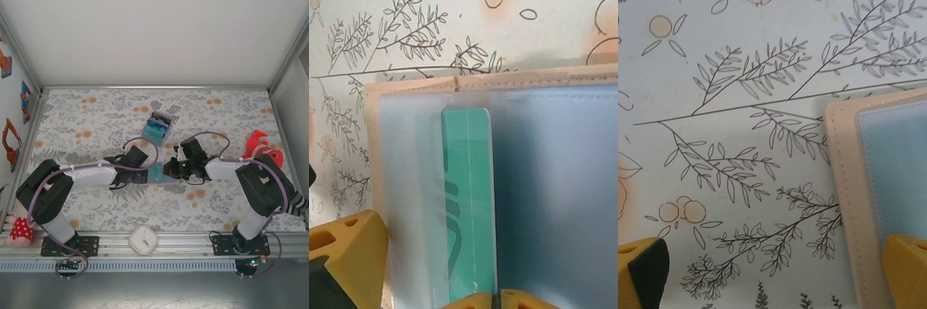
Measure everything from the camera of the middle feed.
(1) Along the viewing direction, how far away is the teal credit card at pixel (470, 205), in m? A rough figure will do. Number only.
Solution: 0.10
(2) Along the viewing direction, how far away is the surface at (525, 224), in m? A rough figure will do. Number only.
Solution: 0.10
(3) What's the additional depth of the surface at (406, 191) compared with the surface at (493, 39), in m? A rough figure will do. Number only.
Solution: 0.04
